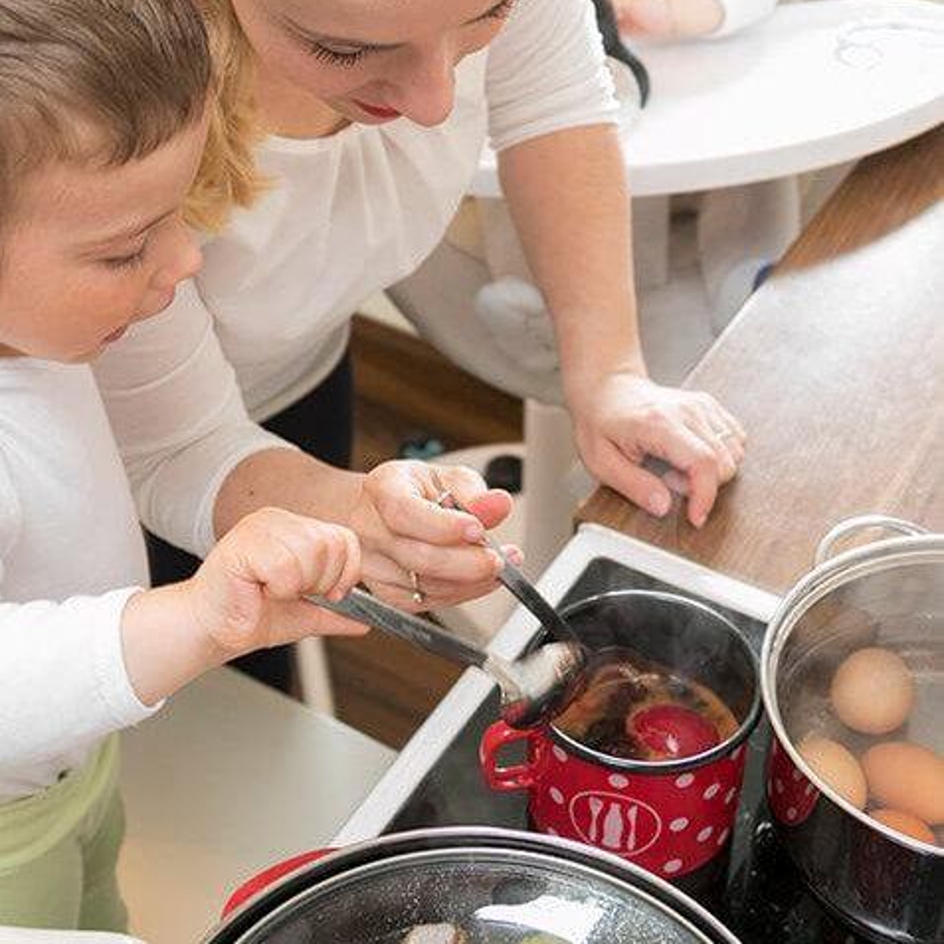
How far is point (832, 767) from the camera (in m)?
0.660
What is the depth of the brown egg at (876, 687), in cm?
68.5
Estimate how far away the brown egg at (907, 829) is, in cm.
64.7
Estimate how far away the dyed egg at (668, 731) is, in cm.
69.4
